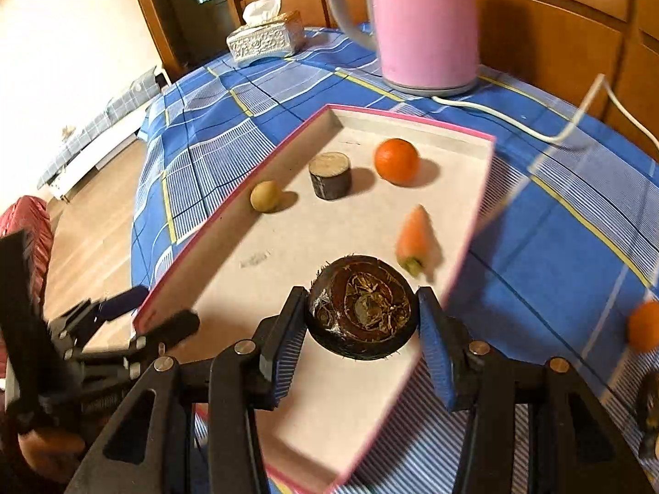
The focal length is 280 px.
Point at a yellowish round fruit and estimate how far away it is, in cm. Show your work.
Position in the image: (264, 196)
Endpoints: (265, 181), (265, 212)
Size in the image = 212 - 181 = 31 px
Physical size: about 2.7 cm
Depth = focal length * physical size / size in the image = 280 * 2.7 / 31 = 24.4 cm
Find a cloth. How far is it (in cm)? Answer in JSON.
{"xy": [566, 272], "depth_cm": 17.5}
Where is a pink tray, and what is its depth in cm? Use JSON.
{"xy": [477, 201], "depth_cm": 18.9}
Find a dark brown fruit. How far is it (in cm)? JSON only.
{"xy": [361, 308], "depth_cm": 10.3}
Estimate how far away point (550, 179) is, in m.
0.228
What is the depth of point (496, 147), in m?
0.260
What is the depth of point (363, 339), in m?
0.097
